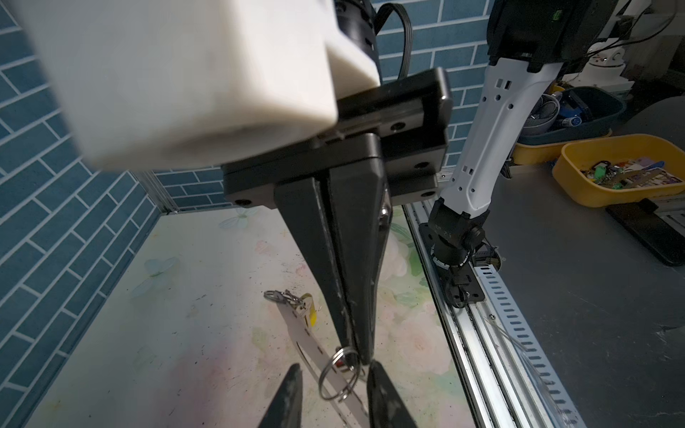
From where this photo was taken, how far away is pixel (609, 108)? Roughly is fine.
64 centimeters
What is the distance between the camera and the yellow tray seen at (593, 198)? Roughly is fine.
55 centimeters
The dark blue bin seen at (601, 111) and pixel (594, 321): which is further from the camera?
the dark blue bin seen at (601, 111)
What's the range from the camera to pixel (201, 363)? Roughly is fine.
43 centimeters
Depth of pixel (205, 283) from the viewer? Roughly is fine.
55 centimeters
I'd like to know the distance between the yellow tray seen at (593, 198) and the dark blue bin seen at (601, 111). Roughly is fine.
29 centimeters
Pixel (399, 379) or pixel (225, 312), farther from camera?
pixel (225, 312)
What's the distance to pixel (605, 298) from the camera position? Roughly is fine.
43 centimeters
